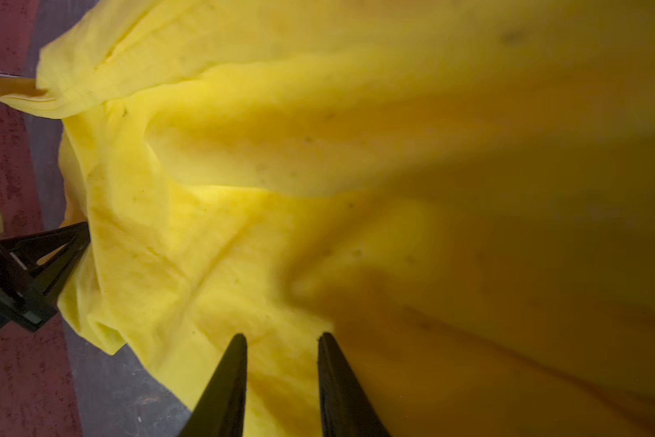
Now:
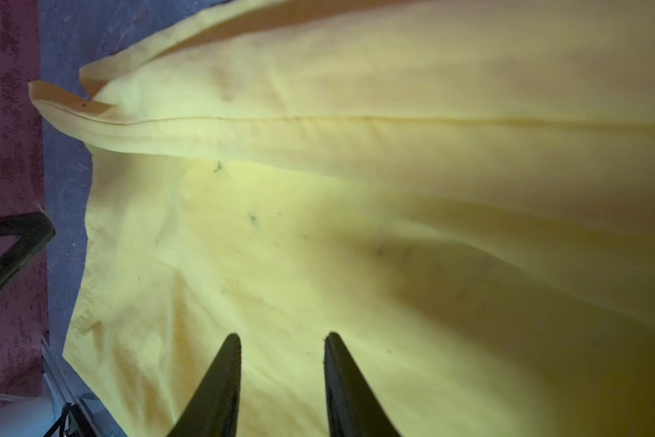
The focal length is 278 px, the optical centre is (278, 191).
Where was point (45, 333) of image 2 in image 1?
out of view
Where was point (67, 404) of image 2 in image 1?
out of view
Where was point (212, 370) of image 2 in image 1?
on the gripper
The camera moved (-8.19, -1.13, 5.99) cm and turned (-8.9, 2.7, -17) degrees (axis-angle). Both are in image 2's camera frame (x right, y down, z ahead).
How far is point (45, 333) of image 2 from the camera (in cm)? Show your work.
In image 1: out of view, so can't triangulate
Estimated depth ≈ 54.9 cm
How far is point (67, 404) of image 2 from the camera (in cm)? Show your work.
In image 1: out of view, so can't triangulate
Estimated depth ≈ 40.5 cm
